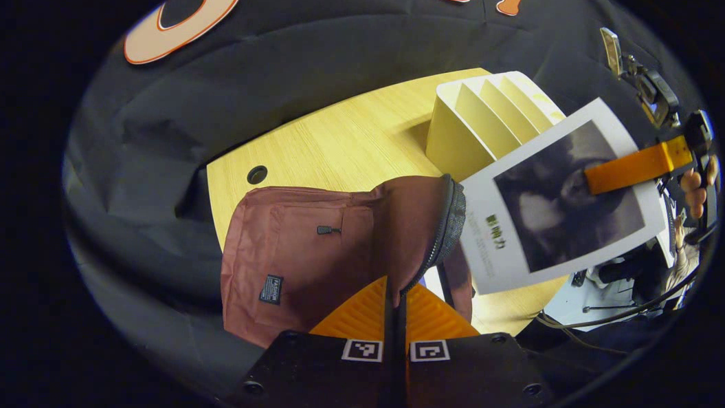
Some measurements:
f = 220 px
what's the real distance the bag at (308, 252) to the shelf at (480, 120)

21 centimetres

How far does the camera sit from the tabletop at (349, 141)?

25 centimetres

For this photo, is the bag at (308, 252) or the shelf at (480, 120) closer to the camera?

the shelf

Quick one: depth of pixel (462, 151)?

16 centimetres

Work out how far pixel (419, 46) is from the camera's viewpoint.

21 centimetres

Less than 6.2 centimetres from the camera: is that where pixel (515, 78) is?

no

